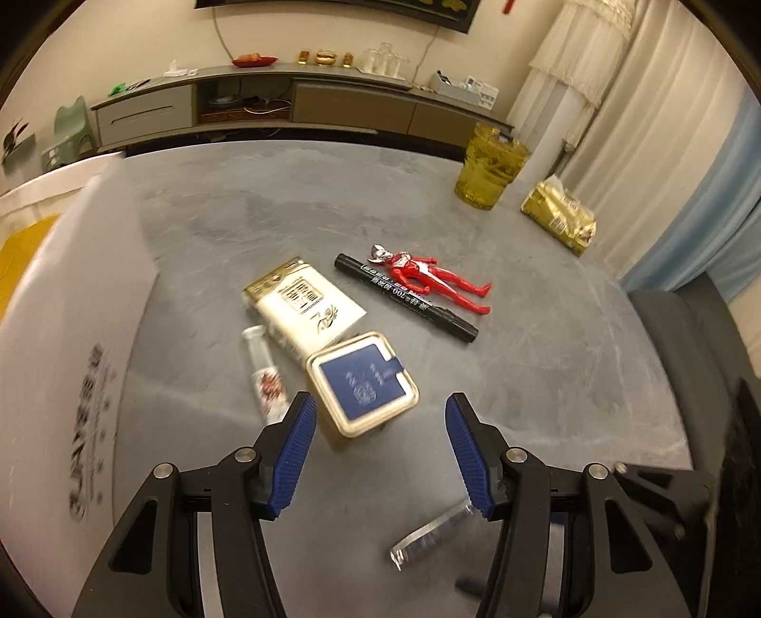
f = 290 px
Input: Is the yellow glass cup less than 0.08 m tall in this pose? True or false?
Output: False.
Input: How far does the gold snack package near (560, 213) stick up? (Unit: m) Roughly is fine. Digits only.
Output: 0.06
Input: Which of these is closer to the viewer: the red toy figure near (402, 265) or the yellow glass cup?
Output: red toy figure
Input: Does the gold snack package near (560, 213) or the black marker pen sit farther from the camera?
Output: gold snack package
